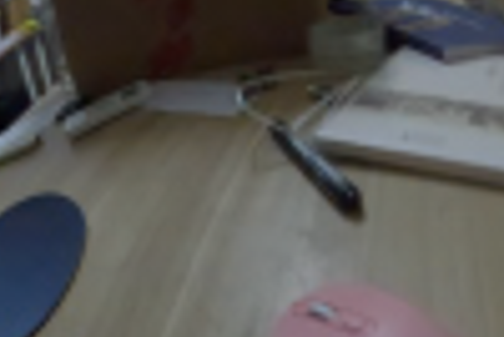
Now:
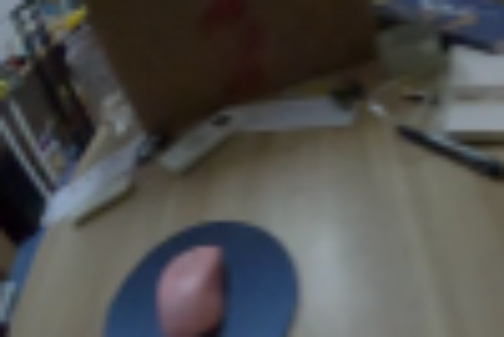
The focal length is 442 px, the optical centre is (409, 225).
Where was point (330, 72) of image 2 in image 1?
[260, 59]
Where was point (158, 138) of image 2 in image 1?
[79, 99]
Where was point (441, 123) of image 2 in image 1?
[318, 127]
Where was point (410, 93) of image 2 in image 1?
[314, 90]
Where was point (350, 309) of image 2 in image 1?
[89, 329]
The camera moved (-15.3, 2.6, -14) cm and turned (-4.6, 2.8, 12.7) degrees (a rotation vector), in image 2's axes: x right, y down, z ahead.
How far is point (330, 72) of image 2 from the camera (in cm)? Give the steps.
Same point in image 1: (260, 59)
Lens distortion: too large to triangulate
Estimated depth ≈ 66.4 cm
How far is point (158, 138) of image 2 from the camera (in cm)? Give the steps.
Same point in image 1: (79, 99)
Lens distortion: too large to triangulate
Estimated depth ≈ 60.3 cm
